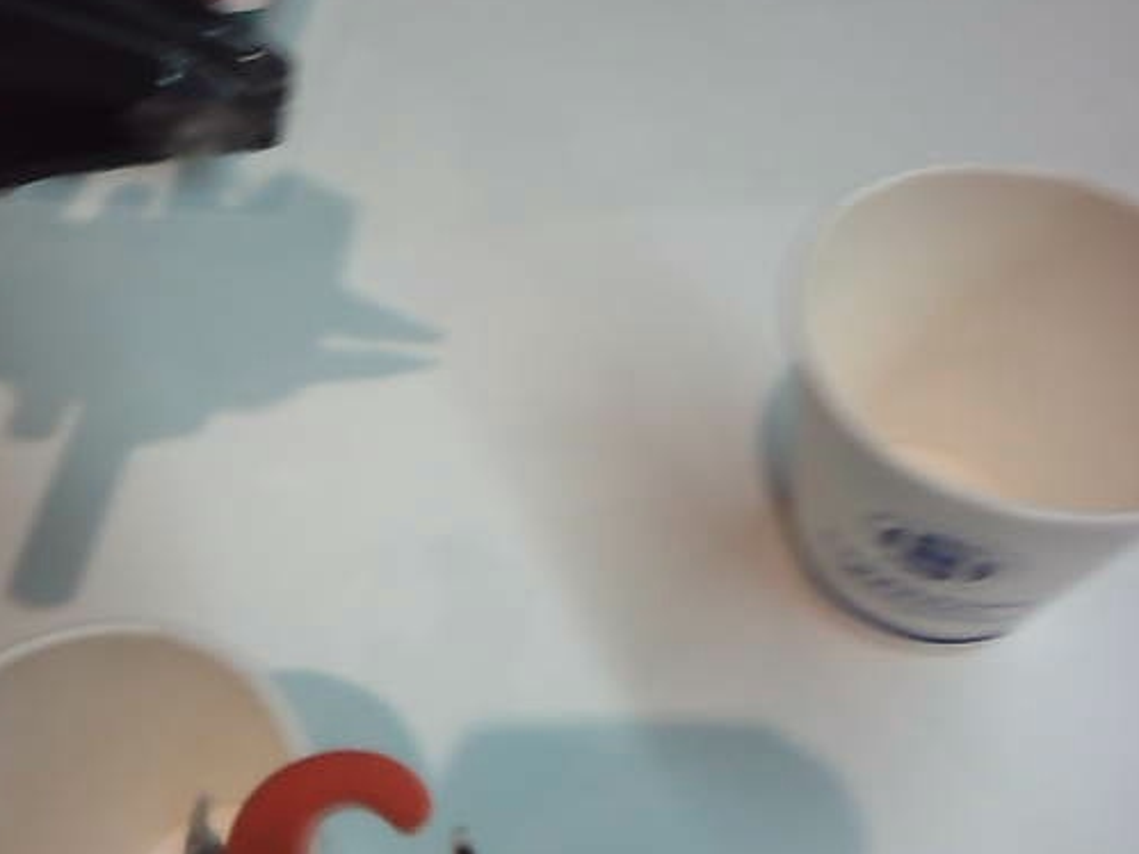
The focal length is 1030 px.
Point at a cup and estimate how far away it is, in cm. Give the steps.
Position in the image: (921, 284)
Opposite edges: (966, 167), (966, 640)
Apparent size = 640 - 167 = 473 px
Actual size: about 9.2 cm
Distance from the camera = focal length * actual size / apparent size = 1030 * 9.2 / 473 = 20.0 cm
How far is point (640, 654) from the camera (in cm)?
23.7
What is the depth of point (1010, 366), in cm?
21.2
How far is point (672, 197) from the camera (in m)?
0.31
